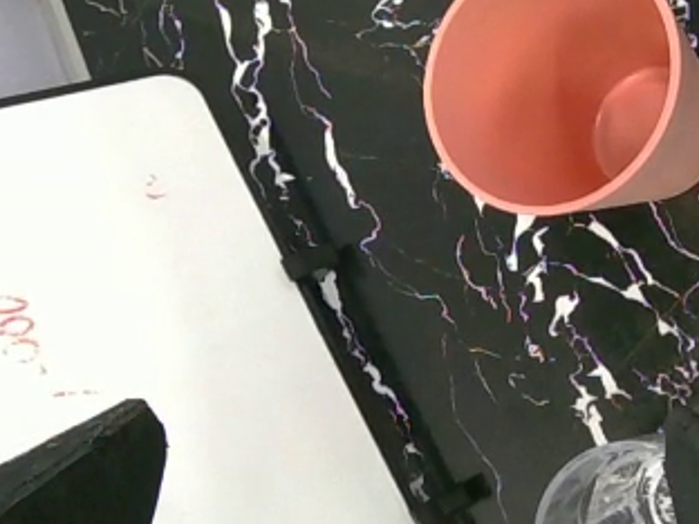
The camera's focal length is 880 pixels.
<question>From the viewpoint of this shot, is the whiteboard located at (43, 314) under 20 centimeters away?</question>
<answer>no</answer>
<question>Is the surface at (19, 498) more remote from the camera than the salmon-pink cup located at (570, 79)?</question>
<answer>no</answer>
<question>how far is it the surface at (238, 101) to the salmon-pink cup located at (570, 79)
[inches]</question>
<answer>9 inches</answer>
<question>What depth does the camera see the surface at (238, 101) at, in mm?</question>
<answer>525 millimeters</answer>
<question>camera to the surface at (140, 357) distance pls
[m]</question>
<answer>0.43 meters</answer>
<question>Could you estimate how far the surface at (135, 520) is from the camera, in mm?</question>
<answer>135 millimeters</answer>
